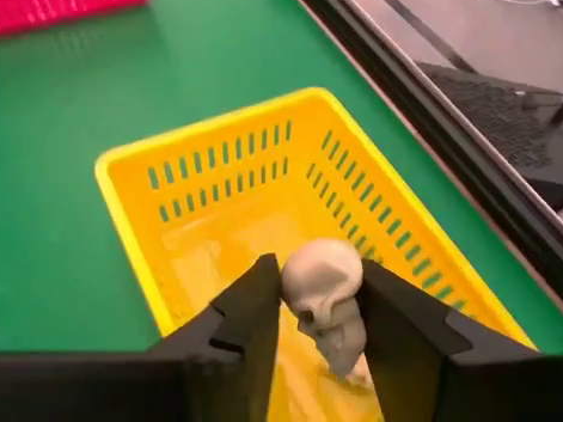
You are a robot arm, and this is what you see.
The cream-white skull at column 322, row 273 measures 0.016 metres across.
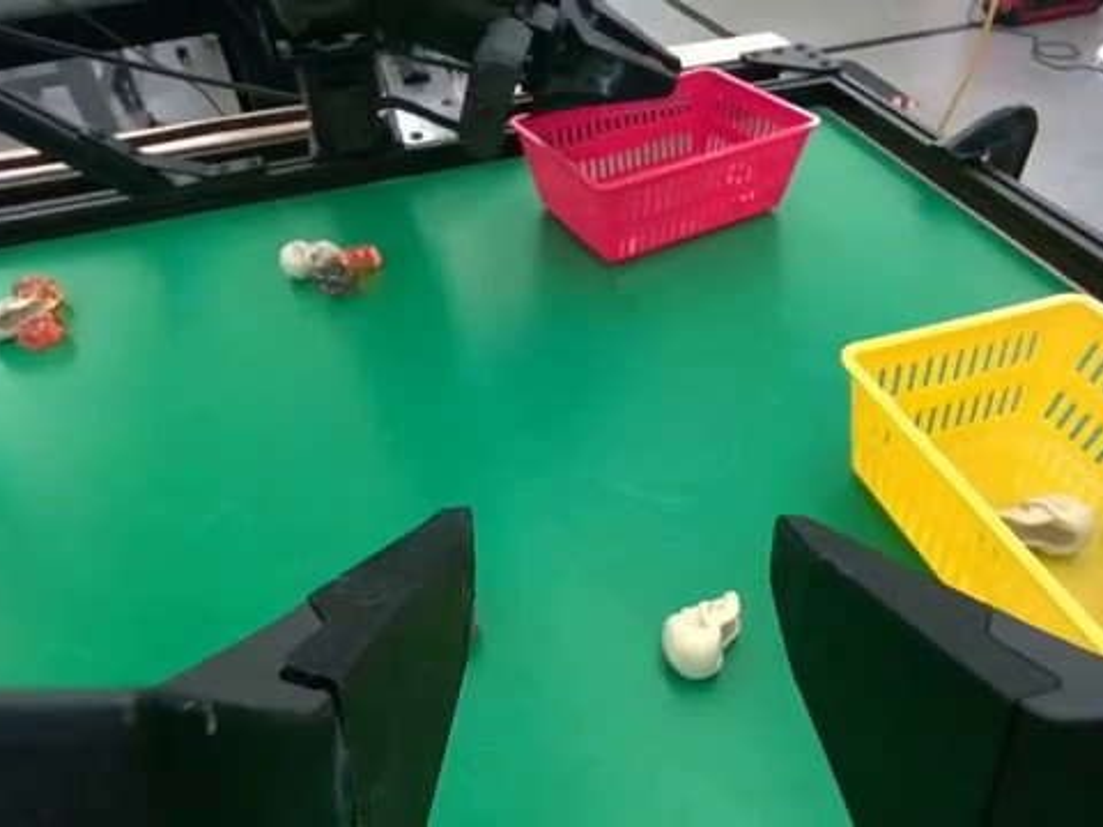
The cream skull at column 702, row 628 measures 0.026 metres across.
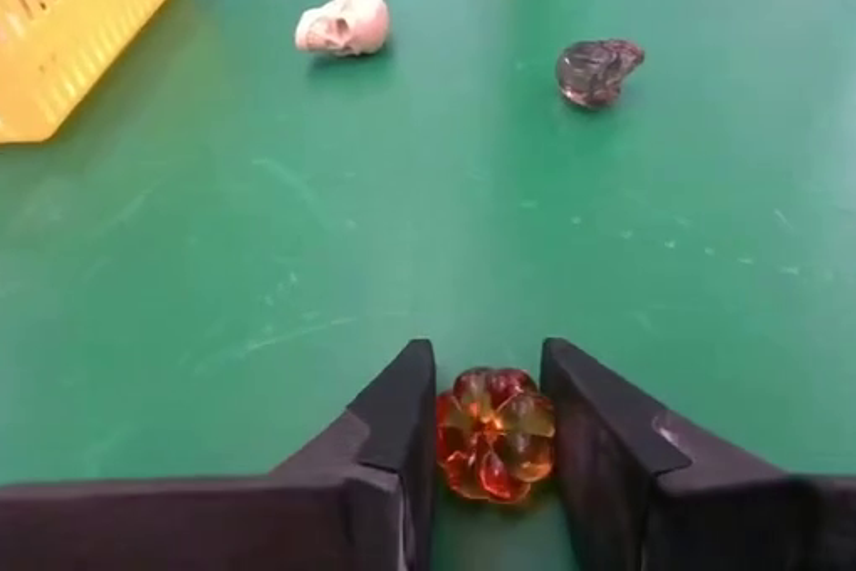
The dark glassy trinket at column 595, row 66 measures 0.020 metres across.
